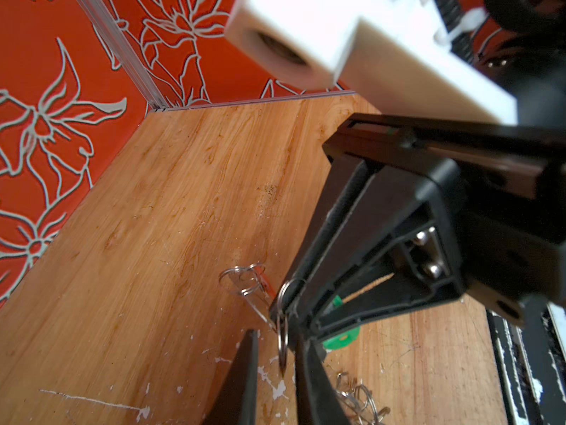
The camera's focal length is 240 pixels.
### Estimate, in the real 3D scene, the distance from the surface at (x=528, y=96) to the surface at (x=381, y=344). Give it in inches. Tell me briefly.
Roughly 9.4 inches.

### The surface at (x=164, y=66) is how far from the camera, in inches? Tell me briefly.
The surface at (x=164, y=66) sits about 25.0 inches away.

### If you measured straight from the surface at (x=164, y=66) to the surface at (x=101, y=188) with a ruler, what would you get, in inches? Tell me briefly.
About 14.1 inches, straight-line.

### Depth to the surface at (x=381, y=344), please. Give it in inches. Tell me briefly.
The surface at (x=381, y=344) sits about 10.2 inches away.

### Check: the surface at (x=528, y=96) nearer than 8 inches to camera? Yes or no?
Yes

### Please report the distance between the lens and the surface at (x=441, y=69). Give it in inches. Tell me briefly.
I'd estimate 2.6 inches.

### Distance from camera to the surface at (x=324, y=313): does it exceed 3 inches? Yes or no?
Yes

